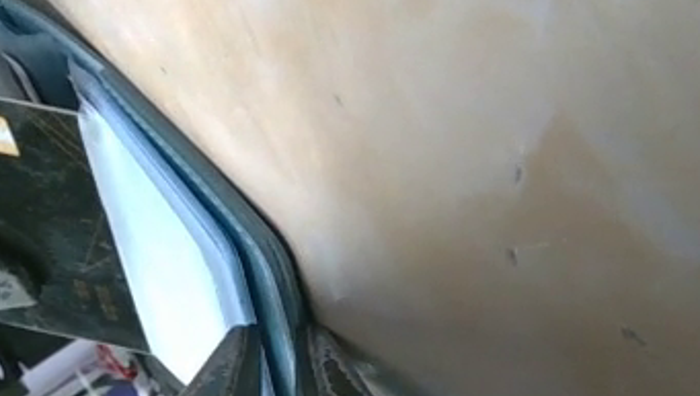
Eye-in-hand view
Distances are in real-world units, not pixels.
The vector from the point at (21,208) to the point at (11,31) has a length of 41 mm.
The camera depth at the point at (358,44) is 77 mm.
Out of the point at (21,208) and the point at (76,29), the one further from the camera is the point at (21,208).
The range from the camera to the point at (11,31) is 182 mm.
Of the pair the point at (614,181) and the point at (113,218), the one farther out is the point at (113,218).
